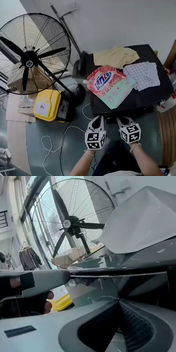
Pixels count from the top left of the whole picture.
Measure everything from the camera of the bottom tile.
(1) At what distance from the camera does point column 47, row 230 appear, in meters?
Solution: About 2.170 meters.
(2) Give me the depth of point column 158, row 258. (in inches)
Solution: Roughly 3.2 inches.
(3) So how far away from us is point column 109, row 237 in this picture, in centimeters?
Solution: About 11.8 centimeters.
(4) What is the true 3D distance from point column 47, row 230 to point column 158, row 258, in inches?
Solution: Estimated: 96.4 inches.
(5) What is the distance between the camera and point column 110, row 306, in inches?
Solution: Approximately 3.4 inches.
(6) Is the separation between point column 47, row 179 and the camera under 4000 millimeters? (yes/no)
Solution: yes
